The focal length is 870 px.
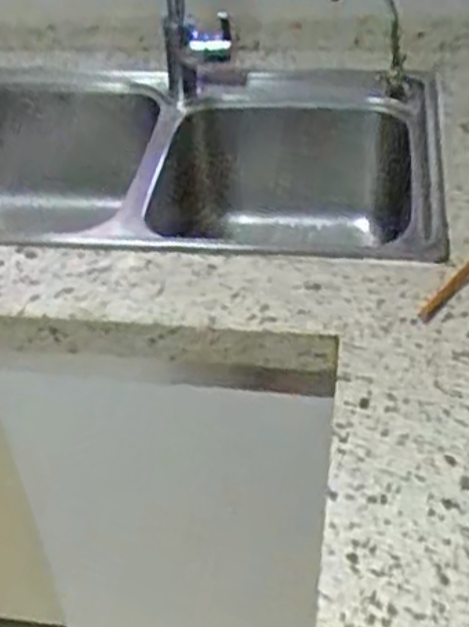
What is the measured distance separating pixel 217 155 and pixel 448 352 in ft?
1.67

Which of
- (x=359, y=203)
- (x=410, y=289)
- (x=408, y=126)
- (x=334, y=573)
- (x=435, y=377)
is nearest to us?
(x=334, y=573)

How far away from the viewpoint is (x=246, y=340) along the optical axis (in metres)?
0.83

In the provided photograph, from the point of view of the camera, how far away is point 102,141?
1228 mm

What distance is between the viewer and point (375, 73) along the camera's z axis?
112.7cm

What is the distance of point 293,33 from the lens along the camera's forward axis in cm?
116.7

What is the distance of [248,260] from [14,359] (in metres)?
0.26

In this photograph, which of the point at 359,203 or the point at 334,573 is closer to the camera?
the point at 334,573

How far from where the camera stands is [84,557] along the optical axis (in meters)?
1.14

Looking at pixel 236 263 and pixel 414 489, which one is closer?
pixel 414 489

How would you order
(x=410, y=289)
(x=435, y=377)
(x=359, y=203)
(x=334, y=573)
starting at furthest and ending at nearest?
1. (x=359, y=203)
2. (x=410, y=289)
3. (x=435, y=377)
4. (x=334, y=573)

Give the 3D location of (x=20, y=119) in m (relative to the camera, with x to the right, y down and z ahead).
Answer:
(-0.324, -0.293, 1.290)

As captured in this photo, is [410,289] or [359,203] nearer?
[410,289]

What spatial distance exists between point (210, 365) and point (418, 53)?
0.56 m

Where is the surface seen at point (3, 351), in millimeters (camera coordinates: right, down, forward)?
(-237, 39, 889)

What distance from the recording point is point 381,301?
2.759 ft

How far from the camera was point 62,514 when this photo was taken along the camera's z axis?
42.99 inches

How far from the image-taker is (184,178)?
1.21 meters

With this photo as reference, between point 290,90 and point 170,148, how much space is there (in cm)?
18.9

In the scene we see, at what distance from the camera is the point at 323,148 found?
1.15 m

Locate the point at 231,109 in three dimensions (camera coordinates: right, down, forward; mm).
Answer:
(-4, -269, 1143)

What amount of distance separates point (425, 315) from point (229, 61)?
1.528ft

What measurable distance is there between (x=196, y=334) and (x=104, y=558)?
42.6 centimetres
